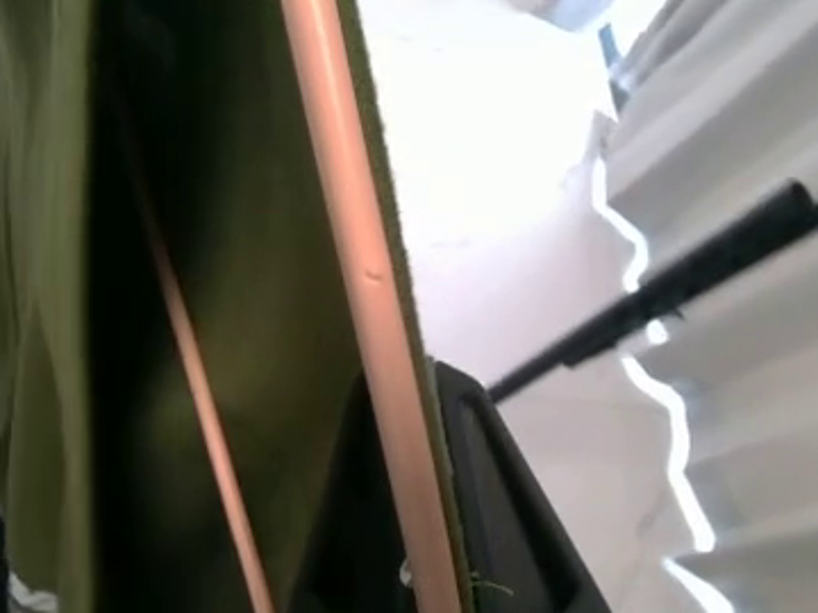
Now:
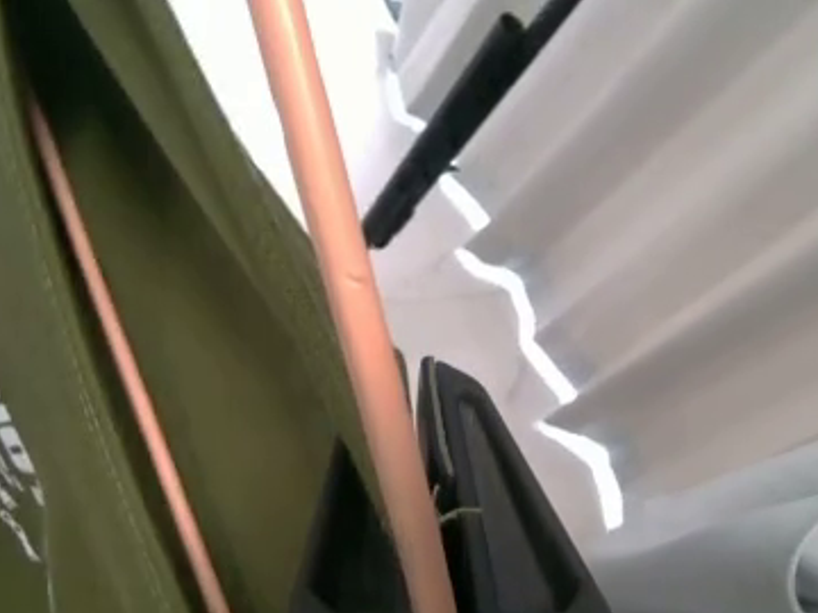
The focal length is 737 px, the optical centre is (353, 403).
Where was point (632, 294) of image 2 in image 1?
[809, 457]
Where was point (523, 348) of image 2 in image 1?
[670, 476]
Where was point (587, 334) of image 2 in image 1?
[744, 483]
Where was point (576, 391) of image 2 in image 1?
[715, 537]
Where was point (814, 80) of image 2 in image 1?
out of view
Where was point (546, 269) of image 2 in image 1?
[716, 401]
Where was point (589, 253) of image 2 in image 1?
[770, 400]
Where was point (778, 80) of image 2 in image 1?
out of view
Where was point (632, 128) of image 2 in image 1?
out of view
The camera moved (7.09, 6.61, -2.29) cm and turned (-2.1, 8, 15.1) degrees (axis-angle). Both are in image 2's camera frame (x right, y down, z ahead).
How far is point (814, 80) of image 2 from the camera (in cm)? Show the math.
Same point in image 1: out of view, so can't triangulate
Depth ≈ 102.5 cm
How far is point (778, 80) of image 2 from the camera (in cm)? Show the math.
Same point in image 1: out of view, so can't triangulate
Depth ≈ 106.9 cm
